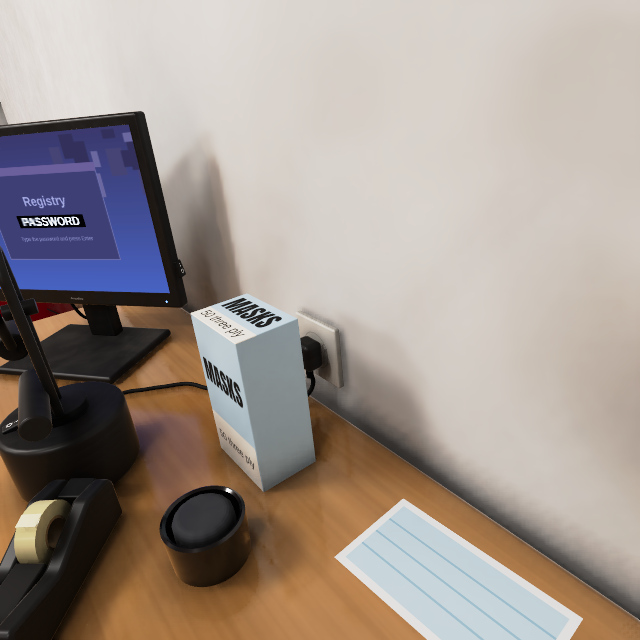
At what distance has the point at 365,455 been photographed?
1.831 feet

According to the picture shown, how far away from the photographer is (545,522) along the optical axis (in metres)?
0.433

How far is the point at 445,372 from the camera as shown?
18.54 inches

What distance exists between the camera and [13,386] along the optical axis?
78.0cm

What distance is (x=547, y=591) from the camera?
0.394 m

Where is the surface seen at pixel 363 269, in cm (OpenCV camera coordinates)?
(4.6, -5.3, 51.9)

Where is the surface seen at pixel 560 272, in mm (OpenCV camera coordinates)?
(168, -33, 344)

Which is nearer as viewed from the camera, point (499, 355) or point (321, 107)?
point (499, 355)

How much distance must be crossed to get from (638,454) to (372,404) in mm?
295

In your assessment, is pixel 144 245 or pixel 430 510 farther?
pixel 144 245

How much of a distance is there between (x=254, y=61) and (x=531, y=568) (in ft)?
1.885

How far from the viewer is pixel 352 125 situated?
0.460 metres

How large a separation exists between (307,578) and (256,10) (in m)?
0.560

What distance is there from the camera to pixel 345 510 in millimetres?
489

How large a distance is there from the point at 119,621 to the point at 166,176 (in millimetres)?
701

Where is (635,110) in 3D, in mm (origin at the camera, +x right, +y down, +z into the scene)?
(177, -118, 276)

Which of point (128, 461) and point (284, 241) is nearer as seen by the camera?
point (128, 461)

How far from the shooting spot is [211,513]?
436 millimetres

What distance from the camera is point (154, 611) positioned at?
0.411 meters

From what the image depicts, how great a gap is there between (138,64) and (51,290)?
40.4 cm

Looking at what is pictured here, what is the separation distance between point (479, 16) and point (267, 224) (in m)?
0.373

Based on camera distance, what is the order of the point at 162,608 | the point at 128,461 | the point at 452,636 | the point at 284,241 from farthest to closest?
the point at 284,241 > the point at 128,461 > the point at 162,608 > the point at 452,636

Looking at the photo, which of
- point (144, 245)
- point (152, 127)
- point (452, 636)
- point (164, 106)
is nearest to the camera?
point (452, 636)
